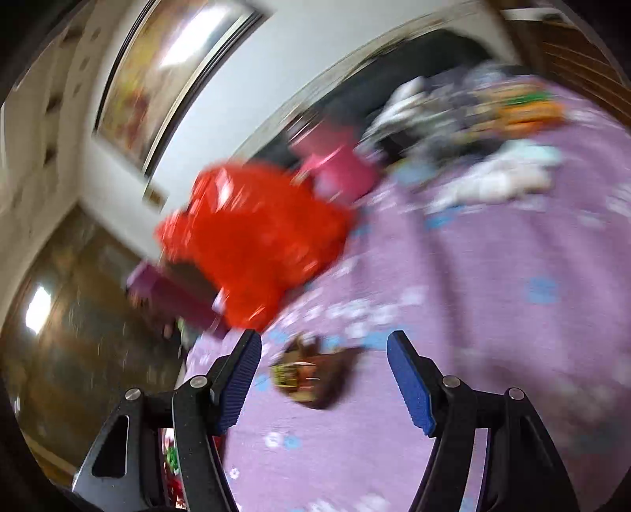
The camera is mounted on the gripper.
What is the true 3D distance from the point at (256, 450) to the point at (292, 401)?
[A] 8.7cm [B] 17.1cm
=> [A]
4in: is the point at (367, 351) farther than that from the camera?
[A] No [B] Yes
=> [B]
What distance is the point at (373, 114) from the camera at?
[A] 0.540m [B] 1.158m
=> [B]
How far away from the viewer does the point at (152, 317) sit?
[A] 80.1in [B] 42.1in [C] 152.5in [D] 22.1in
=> [A]
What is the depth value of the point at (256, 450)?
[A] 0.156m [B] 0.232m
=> [B]
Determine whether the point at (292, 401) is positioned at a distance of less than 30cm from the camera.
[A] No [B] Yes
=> [B]
